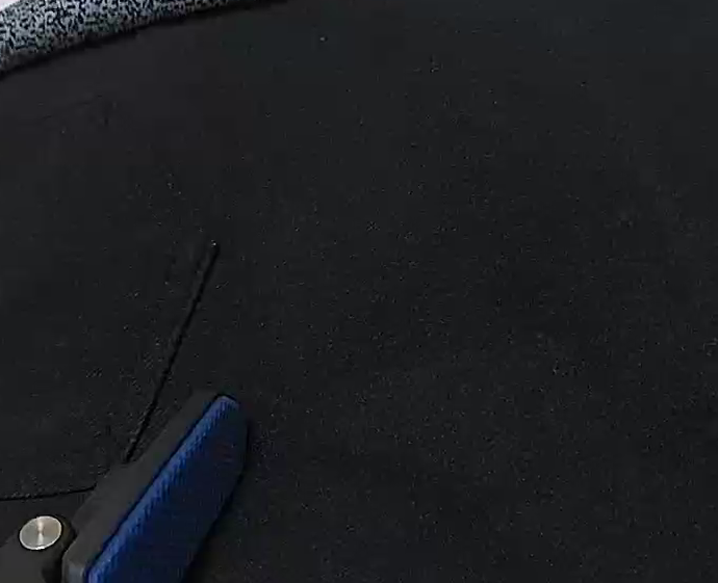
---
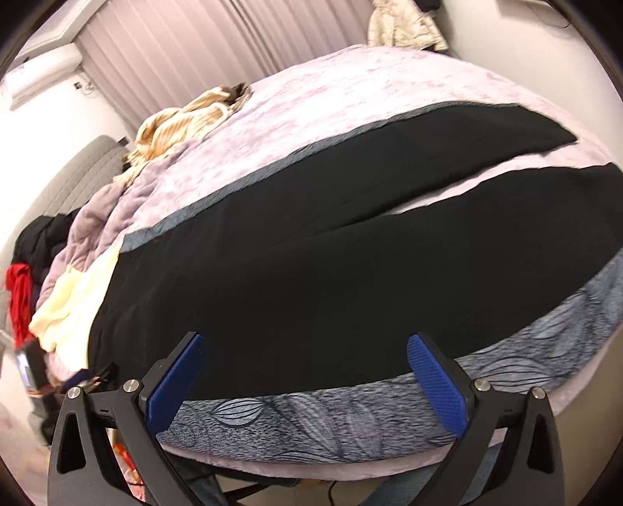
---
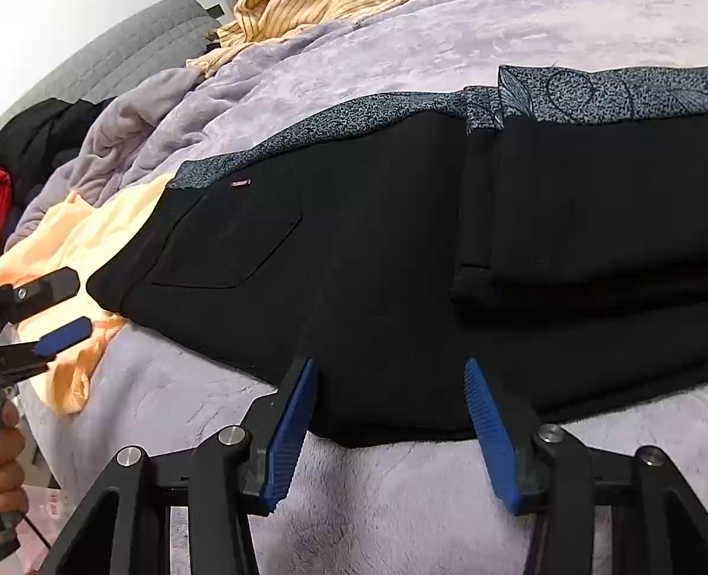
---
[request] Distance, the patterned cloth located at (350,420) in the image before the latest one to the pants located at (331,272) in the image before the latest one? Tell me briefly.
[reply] Approximately 9.7 centimetres.
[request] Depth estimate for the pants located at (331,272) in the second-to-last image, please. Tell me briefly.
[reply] It's roughly 16.1 centimetres from the lens.
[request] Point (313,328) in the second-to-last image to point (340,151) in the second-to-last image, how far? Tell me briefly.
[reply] ~22.3 centimetres
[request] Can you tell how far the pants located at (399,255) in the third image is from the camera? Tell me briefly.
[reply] Close to 15.2 centimetres.
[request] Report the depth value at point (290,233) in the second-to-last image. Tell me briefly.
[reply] Maybe 22.7 centimetres.
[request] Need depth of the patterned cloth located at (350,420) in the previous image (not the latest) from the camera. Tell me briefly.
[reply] 11.9 centimetres or so.
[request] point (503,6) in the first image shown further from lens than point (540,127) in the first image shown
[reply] Yes
